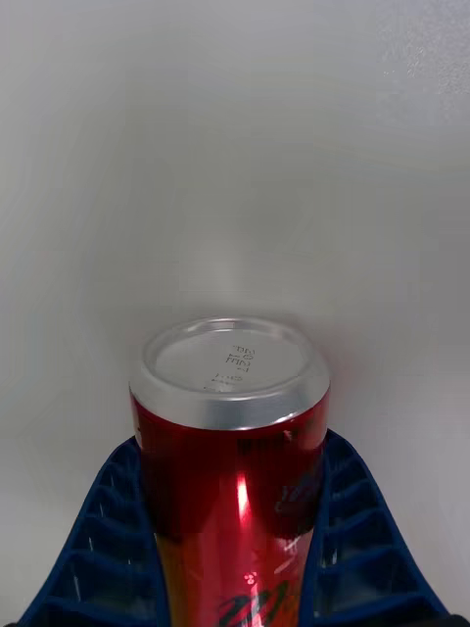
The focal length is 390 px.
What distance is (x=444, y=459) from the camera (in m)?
0.134

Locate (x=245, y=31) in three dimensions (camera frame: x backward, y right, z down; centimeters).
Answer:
(-9.9, 0.3, -7.3)

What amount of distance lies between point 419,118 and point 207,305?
0.081m

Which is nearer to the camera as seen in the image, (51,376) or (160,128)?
(160,128)

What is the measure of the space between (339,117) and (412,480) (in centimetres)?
12.6

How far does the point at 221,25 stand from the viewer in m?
0.099

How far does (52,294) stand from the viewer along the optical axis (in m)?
0.142

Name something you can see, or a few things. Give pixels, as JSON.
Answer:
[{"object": "red can", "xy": [232, 459]}]

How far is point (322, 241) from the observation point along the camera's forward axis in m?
0.115

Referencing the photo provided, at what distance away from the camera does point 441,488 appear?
13.9cm

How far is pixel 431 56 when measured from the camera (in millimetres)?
93

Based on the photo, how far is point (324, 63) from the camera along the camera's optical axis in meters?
0.098

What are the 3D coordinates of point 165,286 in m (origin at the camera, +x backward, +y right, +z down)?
(-0.131, -0.023, -0.009)

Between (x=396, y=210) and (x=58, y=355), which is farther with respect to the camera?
(x=58, y=355)

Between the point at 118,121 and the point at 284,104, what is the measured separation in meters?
0.049

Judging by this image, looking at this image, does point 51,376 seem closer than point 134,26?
No

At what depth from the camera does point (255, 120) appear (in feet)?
0.349

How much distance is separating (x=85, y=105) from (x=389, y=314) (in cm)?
11.2
